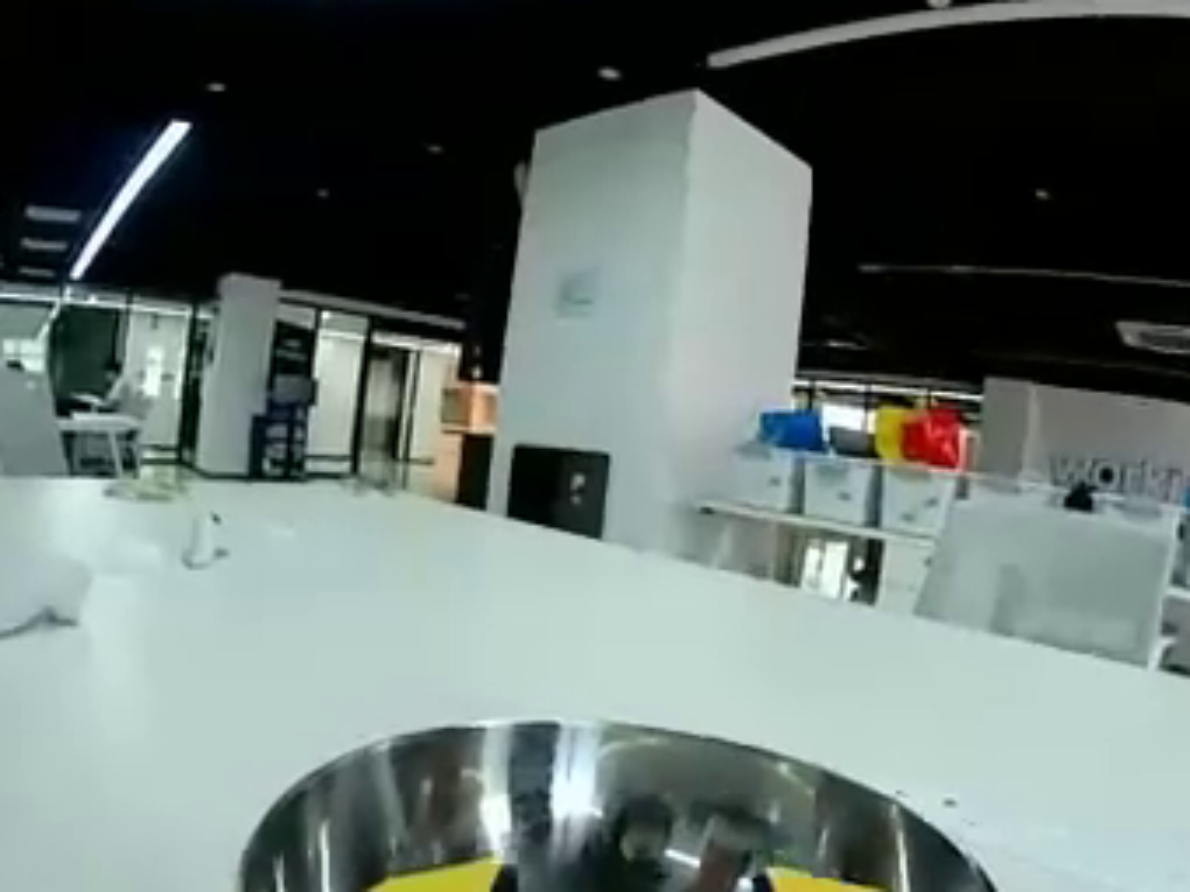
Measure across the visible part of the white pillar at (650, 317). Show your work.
Physical size ≈ 140.0 cm
Edge pixels: (509, 303), (794, 333)
Size in the image = √((794 - 509)² + (333 - 303)²) = 287 px
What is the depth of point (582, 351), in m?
3.206
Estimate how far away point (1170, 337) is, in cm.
475.2
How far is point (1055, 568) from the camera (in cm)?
114.0
